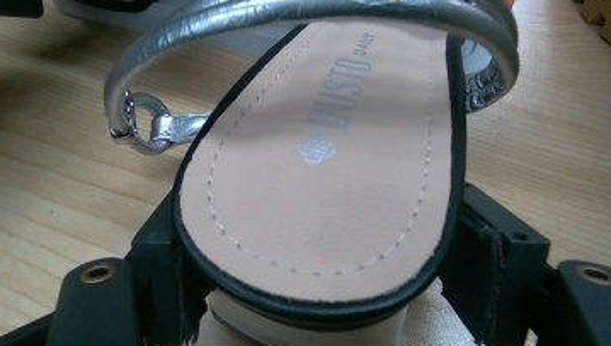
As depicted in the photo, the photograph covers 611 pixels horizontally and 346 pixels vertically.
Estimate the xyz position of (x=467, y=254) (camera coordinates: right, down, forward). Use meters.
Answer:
(0.032, 0.016, 0.076)

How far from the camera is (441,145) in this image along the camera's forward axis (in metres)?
0.077

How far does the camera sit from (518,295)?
67 millimetres

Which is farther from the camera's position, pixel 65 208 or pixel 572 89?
pixel 572 89

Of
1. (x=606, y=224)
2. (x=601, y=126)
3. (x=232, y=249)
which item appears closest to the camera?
(x=232, y=249)

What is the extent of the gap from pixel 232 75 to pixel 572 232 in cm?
14.5

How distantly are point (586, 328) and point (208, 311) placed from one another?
0.092m

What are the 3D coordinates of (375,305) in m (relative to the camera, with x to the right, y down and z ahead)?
(0.010, 0.020, 0.056)

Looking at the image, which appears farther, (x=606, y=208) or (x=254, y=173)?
(x=606, y=208)

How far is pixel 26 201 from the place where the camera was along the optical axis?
5.22 inches

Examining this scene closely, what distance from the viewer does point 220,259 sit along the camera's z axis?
61 mm

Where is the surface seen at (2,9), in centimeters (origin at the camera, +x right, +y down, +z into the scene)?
(-12.3, -6.6, 14.4)

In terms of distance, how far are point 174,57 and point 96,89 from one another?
0.128 feet

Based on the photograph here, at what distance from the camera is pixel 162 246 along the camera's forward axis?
0.063 m

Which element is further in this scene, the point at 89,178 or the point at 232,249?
the point at 89,178

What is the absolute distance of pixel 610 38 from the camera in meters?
0.176

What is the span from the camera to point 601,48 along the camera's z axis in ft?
0.578

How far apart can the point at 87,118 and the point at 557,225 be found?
0.609 feet

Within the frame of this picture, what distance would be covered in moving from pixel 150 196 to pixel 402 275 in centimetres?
10.4

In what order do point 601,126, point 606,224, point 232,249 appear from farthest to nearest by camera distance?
point 601,126 > point 606,224 > point 232,249

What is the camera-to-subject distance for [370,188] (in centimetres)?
7.0

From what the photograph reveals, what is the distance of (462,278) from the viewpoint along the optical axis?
0.255 ft
